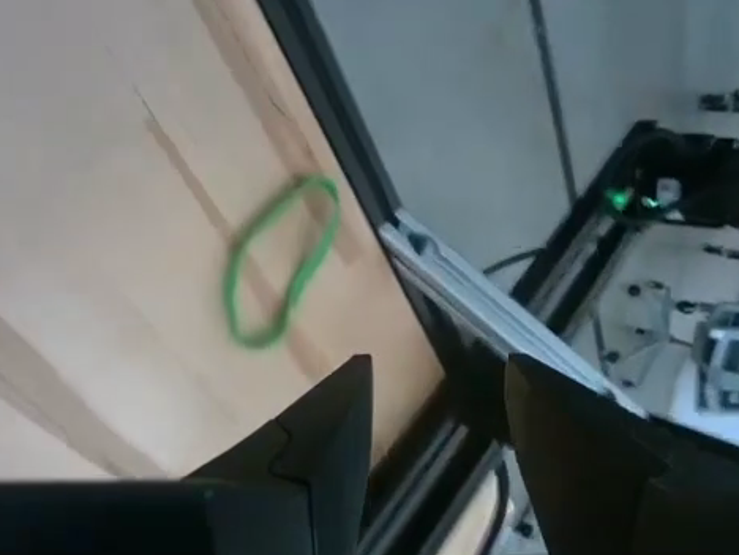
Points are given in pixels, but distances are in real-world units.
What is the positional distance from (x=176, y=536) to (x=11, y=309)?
0.15 m

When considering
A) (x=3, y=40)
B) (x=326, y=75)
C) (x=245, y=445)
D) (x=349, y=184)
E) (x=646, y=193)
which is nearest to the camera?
(x=245, y=445)

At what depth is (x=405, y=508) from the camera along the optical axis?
0.906ft

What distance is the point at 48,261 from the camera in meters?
0.16

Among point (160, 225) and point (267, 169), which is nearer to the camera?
point (160, 225)

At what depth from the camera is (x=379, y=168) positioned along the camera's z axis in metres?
0.24

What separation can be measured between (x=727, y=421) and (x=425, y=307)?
3.38 m

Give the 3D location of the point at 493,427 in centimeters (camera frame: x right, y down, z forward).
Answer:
(7.2, 8.7, 29.2)

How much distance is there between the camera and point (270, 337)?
0.21 meters

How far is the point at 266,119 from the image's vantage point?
0.19 m

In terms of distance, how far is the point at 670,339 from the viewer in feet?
10.08

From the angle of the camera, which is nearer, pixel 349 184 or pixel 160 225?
pixel 160 225

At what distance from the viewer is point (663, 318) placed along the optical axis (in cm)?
301.2

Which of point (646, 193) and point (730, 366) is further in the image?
point (730, 366)

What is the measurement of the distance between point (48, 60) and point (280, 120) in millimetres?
76

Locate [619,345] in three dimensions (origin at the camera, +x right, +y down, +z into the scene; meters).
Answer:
(1.512, 0.409, 2.990)

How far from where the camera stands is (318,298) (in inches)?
8.95

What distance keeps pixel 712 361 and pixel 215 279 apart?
3213 millimetres

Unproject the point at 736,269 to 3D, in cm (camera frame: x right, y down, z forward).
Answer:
(261.0, -5.8, 346.2)

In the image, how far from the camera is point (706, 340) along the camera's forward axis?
266.3 cm

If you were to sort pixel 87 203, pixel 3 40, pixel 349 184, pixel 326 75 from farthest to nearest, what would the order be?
1. pixel 349 184
2. pixel 326 75
3. pixel 87 203
4. pixel 3 40

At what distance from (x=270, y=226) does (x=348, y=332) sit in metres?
0.07

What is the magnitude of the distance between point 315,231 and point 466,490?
19.4cm
